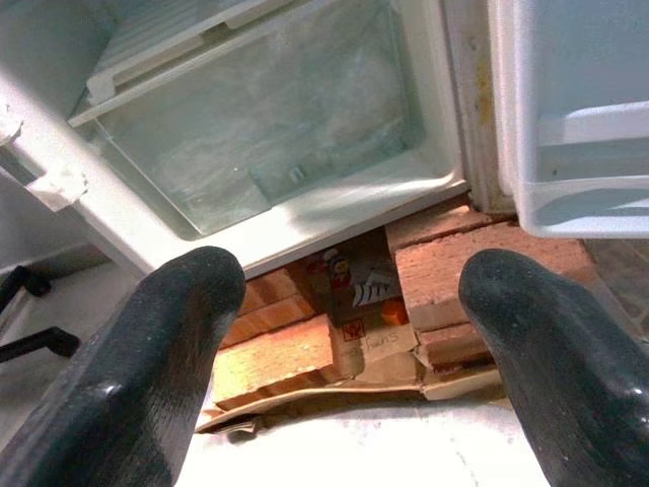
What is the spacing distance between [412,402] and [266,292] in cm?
26.6

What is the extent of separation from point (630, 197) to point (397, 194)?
257mm

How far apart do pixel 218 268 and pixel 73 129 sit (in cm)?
46.3

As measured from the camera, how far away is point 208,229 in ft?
1.973

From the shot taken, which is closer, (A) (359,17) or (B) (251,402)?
(A) (359,17)

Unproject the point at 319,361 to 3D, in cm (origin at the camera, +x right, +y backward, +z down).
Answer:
(-1.0, -61.2, 17.7)

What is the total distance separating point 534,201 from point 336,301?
0.444m

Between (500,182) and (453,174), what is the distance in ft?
0.346

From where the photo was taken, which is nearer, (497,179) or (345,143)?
(497,179)

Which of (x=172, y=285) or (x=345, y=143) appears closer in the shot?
(x=172, y=285)

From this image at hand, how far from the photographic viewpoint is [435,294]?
0.479 m

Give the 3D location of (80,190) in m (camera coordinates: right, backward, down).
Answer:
(-0.266, -0.444, -0.056)

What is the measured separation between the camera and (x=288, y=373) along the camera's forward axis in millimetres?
615

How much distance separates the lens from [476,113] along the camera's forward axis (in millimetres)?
382

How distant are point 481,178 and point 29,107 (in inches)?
18.61

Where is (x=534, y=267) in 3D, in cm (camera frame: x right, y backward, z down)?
(4.2, -8.2, 0.5)

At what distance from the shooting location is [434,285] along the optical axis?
0.486 m

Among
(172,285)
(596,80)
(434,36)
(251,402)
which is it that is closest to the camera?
(172,285)

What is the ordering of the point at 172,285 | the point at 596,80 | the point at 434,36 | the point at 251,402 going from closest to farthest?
1. the point at 172,285
2. the point at 596,80
3. the point at 434,36
4. the point at 251,402

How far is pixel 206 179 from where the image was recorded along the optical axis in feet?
1.786

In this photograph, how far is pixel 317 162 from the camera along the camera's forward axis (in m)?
0.566

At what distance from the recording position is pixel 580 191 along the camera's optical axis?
1.076 feet

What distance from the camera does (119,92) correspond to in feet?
1.429
